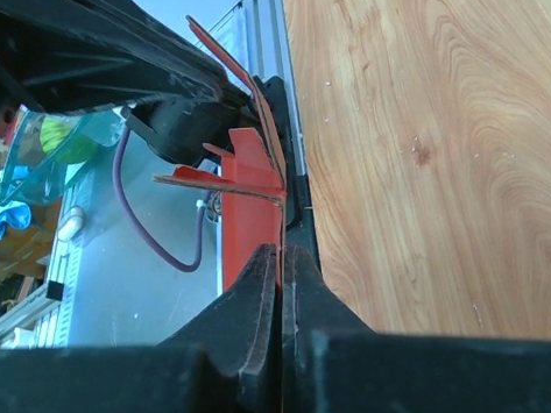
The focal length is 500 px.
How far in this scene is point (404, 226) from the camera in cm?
38.1

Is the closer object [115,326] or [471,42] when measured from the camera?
[471,42]

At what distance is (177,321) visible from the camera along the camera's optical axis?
0.547 meters

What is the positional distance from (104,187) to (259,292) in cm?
79.0

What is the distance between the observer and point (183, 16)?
29.35 inches

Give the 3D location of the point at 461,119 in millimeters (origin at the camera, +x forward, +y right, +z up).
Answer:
(378, 142, 67)

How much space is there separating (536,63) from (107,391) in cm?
38.8

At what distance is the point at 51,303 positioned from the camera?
78.3cm

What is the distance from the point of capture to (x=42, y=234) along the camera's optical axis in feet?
8.660

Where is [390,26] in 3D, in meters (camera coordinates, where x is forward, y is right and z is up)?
(0.473, 0.110, 0.173)

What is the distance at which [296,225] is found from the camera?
0.468 meters

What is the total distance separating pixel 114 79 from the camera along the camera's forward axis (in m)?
0.211

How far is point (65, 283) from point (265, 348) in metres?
0.812

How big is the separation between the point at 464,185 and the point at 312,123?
192 mm

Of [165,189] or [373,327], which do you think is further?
[165,189]

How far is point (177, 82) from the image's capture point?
0.205m

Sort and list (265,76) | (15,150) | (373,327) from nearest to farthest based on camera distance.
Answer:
(373,327)
(265,76)
(15,150)

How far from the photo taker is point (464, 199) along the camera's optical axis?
352 mm

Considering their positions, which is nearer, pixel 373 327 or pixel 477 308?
pixel 477 308

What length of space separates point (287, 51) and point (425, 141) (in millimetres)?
258

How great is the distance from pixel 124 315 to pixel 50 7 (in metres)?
0.520

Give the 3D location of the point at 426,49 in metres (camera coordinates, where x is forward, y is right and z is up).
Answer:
(0.429, 0.131, 0.137)

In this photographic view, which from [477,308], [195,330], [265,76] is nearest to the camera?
[195,330]
